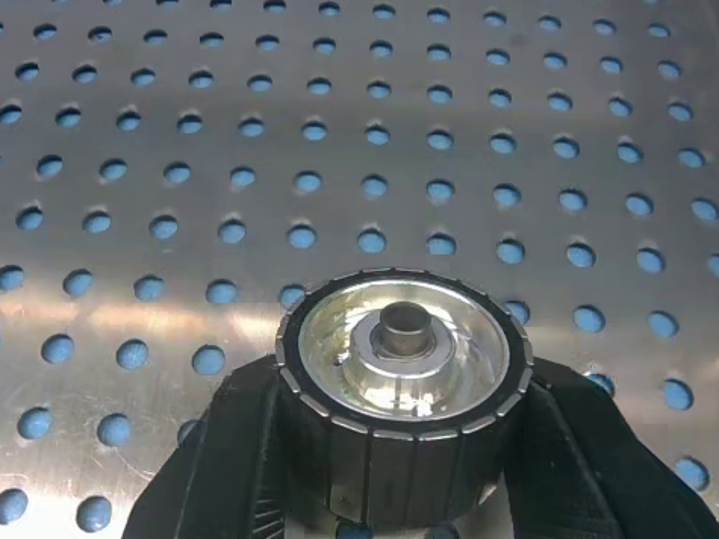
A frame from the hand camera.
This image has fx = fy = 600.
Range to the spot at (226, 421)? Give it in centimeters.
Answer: Maybe 7.4 cm.
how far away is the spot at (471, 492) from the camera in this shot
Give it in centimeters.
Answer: 8.4 cm.
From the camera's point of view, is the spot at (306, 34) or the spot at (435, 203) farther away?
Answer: It would be the spot at (306, 34).
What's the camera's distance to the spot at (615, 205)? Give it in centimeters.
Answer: That's 14.4 cm.
